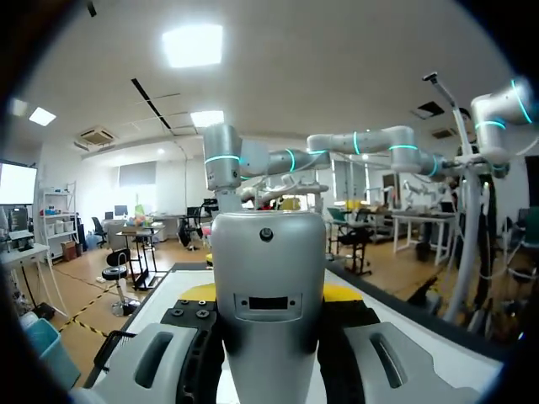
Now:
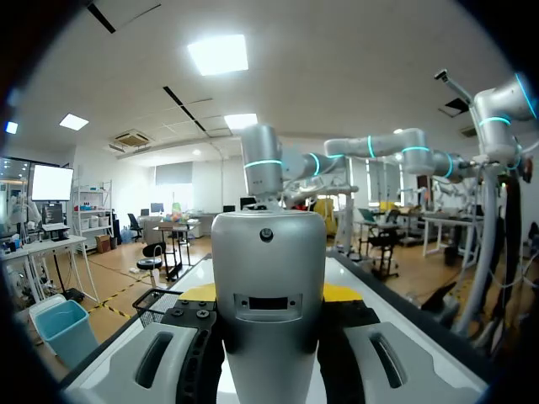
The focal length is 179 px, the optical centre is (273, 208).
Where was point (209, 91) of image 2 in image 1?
[177, 85]
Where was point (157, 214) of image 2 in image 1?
[121, 217]
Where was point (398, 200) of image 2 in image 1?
[364, 199]
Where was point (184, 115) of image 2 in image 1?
[150, 111]
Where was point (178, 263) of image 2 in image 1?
[145, 269]
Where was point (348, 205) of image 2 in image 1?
[317, 205]
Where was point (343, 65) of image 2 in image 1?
[319, 63]
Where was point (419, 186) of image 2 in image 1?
[386, 185]
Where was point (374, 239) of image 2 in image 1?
[344, 238]
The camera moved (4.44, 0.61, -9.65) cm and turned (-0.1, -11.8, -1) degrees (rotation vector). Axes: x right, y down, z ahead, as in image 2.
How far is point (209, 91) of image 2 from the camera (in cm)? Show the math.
Match in image 1: (177, 85)
Lens distortion: too large to triangulate
Depth by eye ~ 203.6 cm
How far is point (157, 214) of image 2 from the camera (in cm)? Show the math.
Match in image 1: (121, 217)
Lens distortion: too large to triangulate
Depth by eye ~ 457.9 cm
